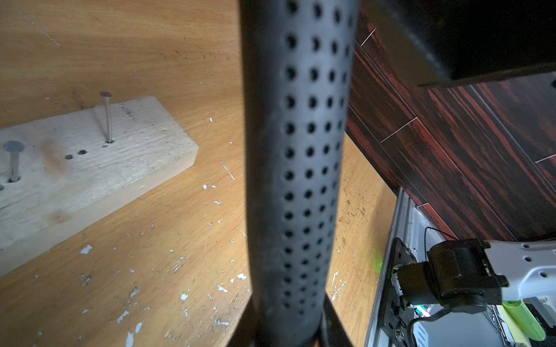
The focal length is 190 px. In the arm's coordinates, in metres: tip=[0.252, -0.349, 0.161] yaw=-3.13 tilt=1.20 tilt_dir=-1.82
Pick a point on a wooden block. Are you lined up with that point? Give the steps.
Wooden block: at (66, 193)
Going straight down, the gripper lands at: (201, 309)
Error right in the picture ≈ -0.126 m
Error up in the picture ≈ 0.060 m
Picture right, in the arm's axes = (cos(yaw), sin(yaw)) = (cos(-3.13), sin(-3.13)) = (-1.000, -0.012)
Picture up, in the arm's axes = (-sin(yaw), cos(yaw)) = (0.012, -1.000)
Move = error right * picture right + error up * picture up = -0.126 * (-1.000, -0.012) + 0.060 * (0.012, -1.000) = (0.127, -0.058) m
Goal = tip + move = (0.252, -0.349) + (0.127, -0.058) = (0.379, -0.407) m
Distance to move = sqrt(0.127^2 + (-0.058)^2) = 0.140 m
Lined up (within 0.02 m)? 0.140 >= 0.02, so no
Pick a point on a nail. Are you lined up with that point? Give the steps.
Nail: at (109, 114)
Going straight down, the gripper lands at: (201, 309)
Error right in the picture ≈ -0.127 m
Error up in the picture ≈ 0.120 m
Picture right, in the arm's axes = (cos(yaw), sin(yaw)) = (cos(-3.13), sin(-3.13)) = (-1.000, -0.012)
Picture up, in the arm's axes = (-sin(yaw), cos(yaw)) = (0.012, -1.000)
Move = error right * picture right + error up * picture up = -0.127 * (-1.000, -0.012) + 0.120 * (0.012, -1.000) = (0.128, -0.118) m
Goal = tip + move = (0.252, -0.349) + (0.128, -0.118) = (0.380, -0.467) m
Distance to move = sqrt(0.128^2 + (-0.118)^2) = 0.174 m
Lined up (within 0.02 m)? 0.174 >= 0.02, so no
